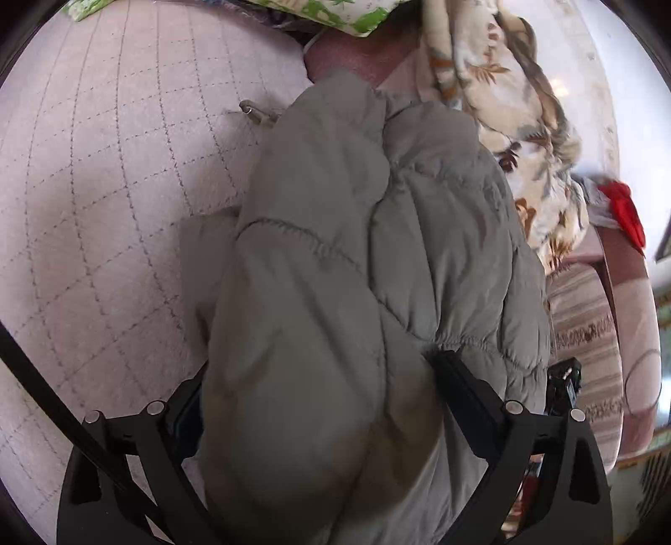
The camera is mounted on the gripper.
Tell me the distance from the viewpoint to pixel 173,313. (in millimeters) It's roughly 108 millimeters from the lens.
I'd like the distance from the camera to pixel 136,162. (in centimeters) Depth: 10.5 centimeters.
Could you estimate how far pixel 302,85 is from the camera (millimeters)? It's about 231 millimeters away.
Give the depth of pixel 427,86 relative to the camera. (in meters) Approximately 0.233 meters.
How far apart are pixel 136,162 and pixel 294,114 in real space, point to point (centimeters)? Around 9.6 centimeters, point to point.
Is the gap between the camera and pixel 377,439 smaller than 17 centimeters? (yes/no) Yes.
